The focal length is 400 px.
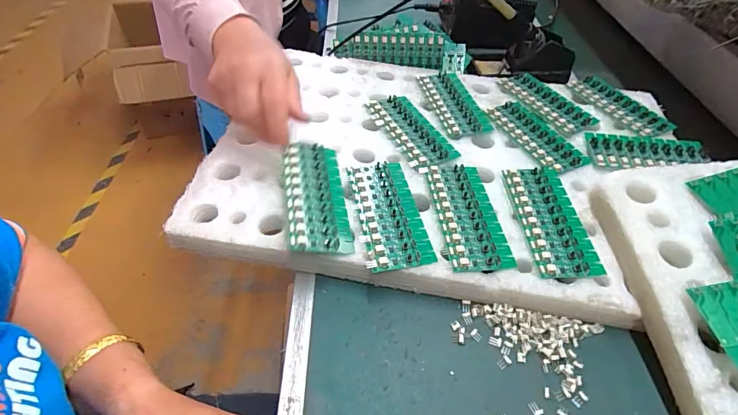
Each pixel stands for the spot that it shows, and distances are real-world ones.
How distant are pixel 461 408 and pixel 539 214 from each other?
206mm

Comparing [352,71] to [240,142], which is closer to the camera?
[240,142]

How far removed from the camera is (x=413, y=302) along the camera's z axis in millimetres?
381

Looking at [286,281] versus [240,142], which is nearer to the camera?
[240,142]

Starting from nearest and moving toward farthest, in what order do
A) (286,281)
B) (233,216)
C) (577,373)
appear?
(577,373), (233,216), (286,281)

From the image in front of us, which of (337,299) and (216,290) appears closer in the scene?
(337,299)

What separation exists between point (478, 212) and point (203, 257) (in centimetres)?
114.1

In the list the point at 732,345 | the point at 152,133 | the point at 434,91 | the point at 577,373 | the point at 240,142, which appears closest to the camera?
the point at 732,345

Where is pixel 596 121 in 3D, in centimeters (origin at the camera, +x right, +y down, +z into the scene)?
(29.8, -11.3, 52.2)

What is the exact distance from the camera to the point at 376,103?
1.747ft

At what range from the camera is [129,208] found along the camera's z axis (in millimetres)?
1458

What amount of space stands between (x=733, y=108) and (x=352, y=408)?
0.732 metres

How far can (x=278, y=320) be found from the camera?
1.162 meters

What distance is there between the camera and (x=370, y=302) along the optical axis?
0.380 metres

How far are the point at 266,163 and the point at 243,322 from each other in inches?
34.49

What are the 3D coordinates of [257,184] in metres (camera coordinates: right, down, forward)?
(-0.119, -0.025, 0.424)

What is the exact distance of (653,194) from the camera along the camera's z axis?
38.8 centimetres

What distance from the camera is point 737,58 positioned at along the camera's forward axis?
0.573 m

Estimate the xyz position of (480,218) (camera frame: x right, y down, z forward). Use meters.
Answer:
(0.114, 0.011, 0.405)

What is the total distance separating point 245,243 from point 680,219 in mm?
405

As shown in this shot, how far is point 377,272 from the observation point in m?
0.362

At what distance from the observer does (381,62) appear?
0.618 metres

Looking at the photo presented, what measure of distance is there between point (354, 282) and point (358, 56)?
397 millimetres
